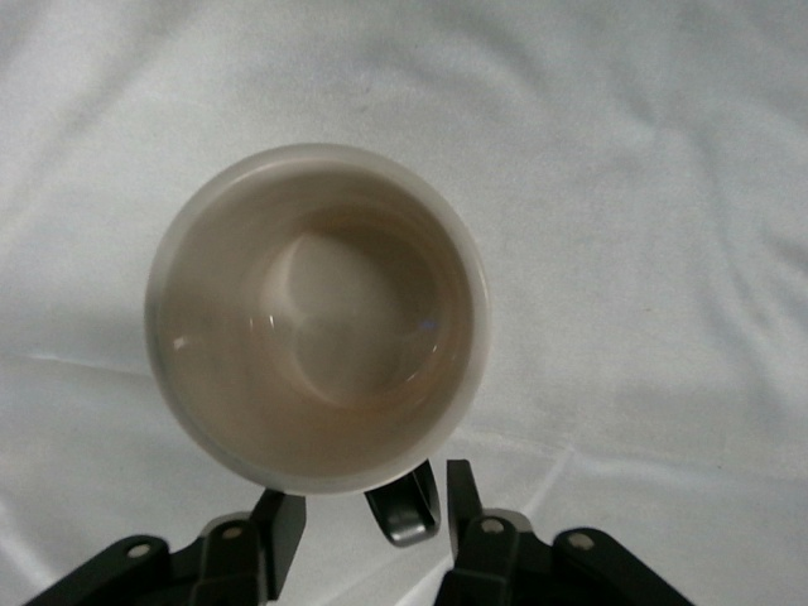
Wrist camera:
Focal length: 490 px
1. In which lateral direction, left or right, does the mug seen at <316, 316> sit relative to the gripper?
Confirmed: left.
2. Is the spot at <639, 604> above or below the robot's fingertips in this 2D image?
In the 2D image, the spot at <639, 604> is below the robot's fingertips.
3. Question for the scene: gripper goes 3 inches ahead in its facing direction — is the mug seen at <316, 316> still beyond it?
No
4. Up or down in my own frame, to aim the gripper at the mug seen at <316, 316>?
It's up.
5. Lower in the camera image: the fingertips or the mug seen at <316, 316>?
In the camera image, the fingertips appear lower than the mug seen at <316, 316>.
